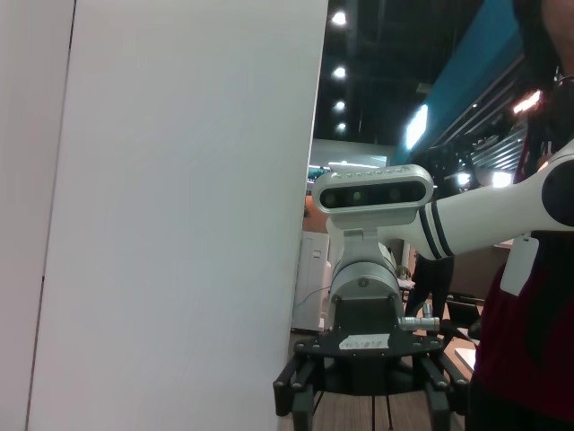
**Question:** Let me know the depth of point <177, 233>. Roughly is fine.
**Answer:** Around 84 centimeters.

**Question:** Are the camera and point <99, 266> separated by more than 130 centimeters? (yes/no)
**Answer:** No.

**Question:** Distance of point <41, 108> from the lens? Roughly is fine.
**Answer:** Around 83 centimeters.

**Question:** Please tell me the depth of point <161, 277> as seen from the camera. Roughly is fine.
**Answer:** Around 84 centimeters.

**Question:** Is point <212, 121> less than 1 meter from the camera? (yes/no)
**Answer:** Yes.

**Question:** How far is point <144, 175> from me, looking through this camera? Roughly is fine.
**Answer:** Around 84 centimeters.

